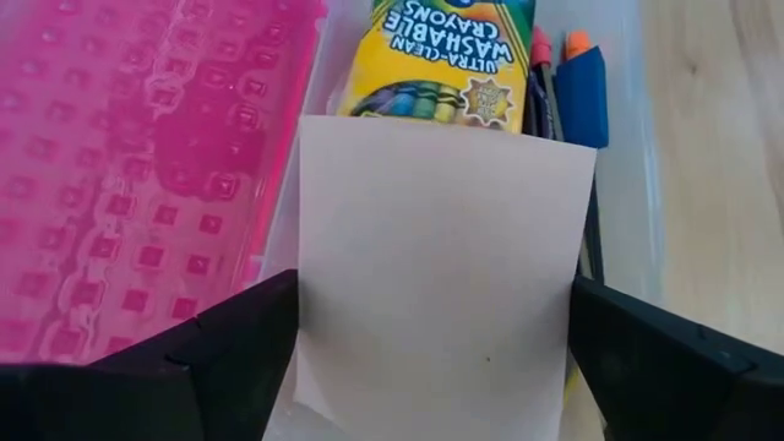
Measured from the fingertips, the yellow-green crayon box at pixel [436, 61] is 0.097 metres away.
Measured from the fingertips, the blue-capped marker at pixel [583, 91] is 0.127 metres away.
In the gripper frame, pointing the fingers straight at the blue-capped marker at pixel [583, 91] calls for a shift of 0.074 metres to the right and 0.051 metres up.
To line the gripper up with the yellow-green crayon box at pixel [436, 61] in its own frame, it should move 0.006 metres to the right and 0.062 metres up.
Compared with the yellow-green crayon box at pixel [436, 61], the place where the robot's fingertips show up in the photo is lower.
